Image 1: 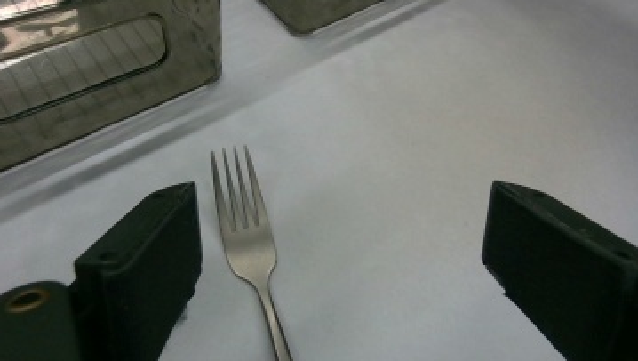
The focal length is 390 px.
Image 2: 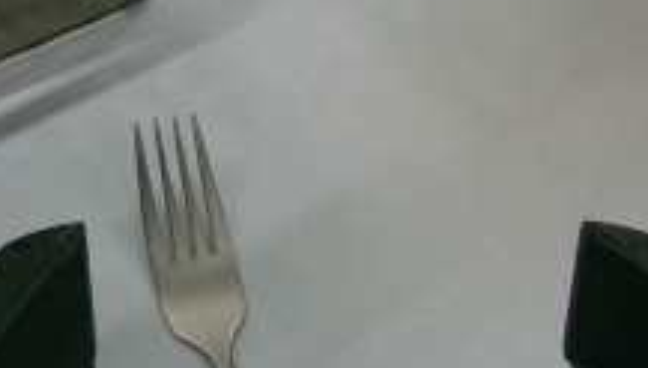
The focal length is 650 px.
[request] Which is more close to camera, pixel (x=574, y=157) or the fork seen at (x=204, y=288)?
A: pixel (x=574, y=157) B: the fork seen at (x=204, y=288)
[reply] B
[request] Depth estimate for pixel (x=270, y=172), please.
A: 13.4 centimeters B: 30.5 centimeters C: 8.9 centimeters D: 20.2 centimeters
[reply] D
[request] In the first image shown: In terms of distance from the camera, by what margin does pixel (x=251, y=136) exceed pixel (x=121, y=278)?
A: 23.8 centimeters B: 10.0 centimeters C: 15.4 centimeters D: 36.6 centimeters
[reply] C
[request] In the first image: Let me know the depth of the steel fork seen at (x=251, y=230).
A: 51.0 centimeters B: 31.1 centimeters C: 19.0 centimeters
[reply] C
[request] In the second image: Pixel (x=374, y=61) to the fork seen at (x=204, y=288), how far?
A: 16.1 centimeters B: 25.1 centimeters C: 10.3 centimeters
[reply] C
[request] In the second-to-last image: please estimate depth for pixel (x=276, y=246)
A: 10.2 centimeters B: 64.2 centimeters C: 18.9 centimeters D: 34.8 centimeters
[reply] C
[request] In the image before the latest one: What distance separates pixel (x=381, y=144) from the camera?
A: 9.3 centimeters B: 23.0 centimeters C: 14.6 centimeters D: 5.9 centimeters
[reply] B
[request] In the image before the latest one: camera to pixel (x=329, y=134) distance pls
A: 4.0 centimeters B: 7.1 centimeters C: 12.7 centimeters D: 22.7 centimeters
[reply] D
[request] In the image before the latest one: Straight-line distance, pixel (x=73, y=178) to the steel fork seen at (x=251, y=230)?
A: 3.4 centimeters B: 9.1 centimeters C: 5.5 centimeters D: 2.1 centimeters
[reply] B
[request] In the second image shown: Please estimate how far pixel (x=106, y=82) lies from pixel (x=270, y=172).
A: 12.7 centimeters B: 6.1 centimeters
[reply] B
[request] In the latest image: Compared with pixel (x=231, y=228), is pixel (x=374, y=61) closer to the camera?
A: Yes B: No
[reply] B
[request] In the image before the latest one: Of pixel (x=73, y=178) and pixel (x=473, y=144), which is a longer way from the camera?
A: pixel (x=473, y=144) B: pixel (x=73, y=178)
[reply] A
